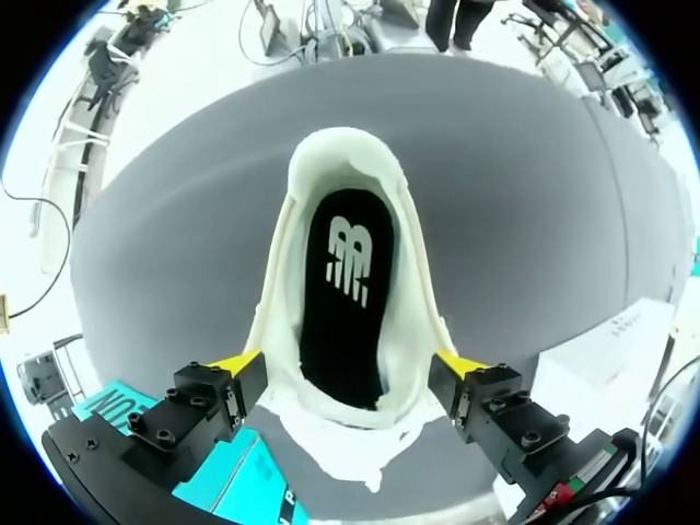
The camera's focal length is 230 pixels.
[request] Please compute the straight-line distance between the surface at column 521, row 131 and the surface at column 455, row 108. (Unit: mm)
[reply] 84 mm
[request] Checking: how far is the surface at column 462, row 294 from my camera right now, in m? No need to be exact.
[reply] 0.19 m
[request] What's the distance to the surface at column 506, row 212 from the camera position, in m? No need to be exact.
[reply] 0.18 m
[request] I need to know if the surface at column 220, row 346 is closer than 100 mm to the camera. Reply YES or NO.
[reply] NO
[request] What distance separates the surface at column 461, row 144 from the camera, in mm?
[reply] 179 mm
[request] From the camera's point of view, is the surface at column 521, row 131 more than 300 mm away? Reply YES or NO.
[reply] NO
